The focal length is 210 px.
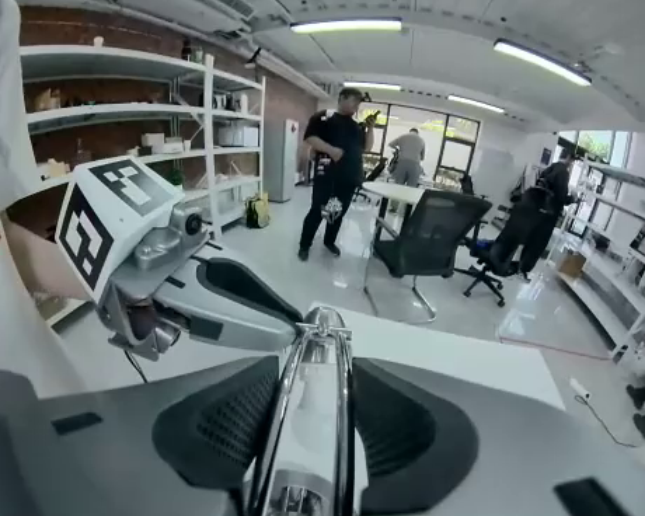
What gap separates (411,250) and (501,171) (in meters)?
5.555

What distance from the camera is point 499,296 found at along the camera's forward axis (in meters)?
1.774

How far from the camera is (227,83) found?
194.3 centimetres

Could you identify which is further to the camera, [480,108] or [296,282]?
[480,108]

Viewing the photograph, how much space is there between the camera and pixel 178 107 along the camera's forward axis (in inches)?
56.39

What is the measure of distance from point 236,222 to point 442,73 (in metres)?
4.422

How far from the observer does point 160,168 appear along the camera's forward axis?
1843mm

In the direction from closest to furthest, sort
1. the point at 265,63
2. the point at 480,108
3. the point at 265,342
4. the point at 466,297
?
1. the point at 265,342
2. the point at 466,297
3. the point at 265,63
4. the point at 480,108

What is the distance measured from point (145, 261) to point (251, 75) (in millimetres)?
4009

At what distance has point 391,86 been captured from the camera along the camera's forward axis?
3.567 metres

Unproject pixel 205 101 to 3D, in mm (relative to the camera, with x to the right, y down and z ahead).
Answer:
(-1160, -1562, 1655)

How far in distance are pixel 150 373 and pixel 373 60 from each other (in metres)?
5.024

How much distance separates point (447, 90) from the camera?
330.0 centimetres

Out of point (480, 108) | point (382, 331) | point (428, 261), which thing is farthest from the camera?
point (480, 108)

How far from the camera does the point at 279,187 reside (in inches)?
148.76

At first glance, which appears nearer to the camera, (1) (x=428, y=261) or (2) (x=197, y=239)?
(2) (x=197, y=239)

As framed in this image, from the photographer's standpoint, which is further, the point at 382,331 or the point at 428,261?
the point at 428,261

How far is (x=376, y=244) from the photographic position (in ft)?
5.399

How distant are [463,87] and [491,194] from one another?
2.917 m

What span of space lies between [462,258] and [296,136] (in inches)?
135.94

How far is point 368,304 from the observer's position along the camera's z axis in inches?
68.17

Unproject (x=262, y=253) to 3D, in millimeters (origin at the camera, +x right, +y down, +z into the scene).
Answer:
(-654, -52, 2274)

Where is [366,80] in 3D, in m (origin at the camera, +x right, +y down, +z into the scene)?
(0.988, -3.844, 3.761)
